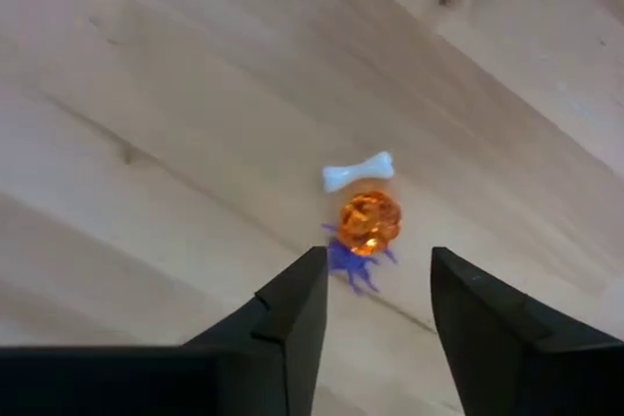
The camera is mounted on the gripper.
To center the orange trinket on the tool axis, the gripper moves 0.4 centimetres left and 0.4 centimetres up.
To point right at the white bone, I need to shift 0.8 centimetres left and 2.0 centimetres up.
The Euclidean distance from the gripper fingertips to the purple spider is 4.2 centimetres.
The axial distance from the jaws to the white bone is 3.2 centimetres.
